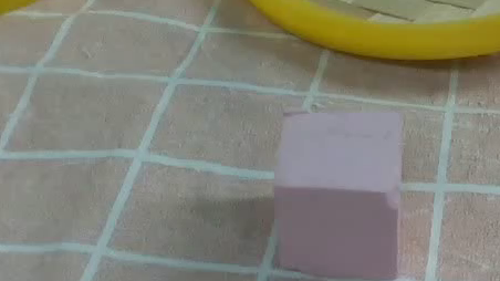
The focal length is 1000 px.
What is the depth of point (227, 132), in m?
0.335
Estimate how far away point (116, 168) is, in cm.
32.1
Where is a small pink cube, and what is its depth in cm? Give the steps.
Position in the image: (339, 154)
Endpoints: (335, 277), (339, 113)
Apparent size = sqrt((339 - 335)^2 + (277 - 113)^2) = 164 px
True size ≈ 4.7 cm
Depth = focal length * true size / apparent size = 1000 * 4.7 / 164 = 28.7 cm
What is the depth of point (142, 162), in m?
0.323
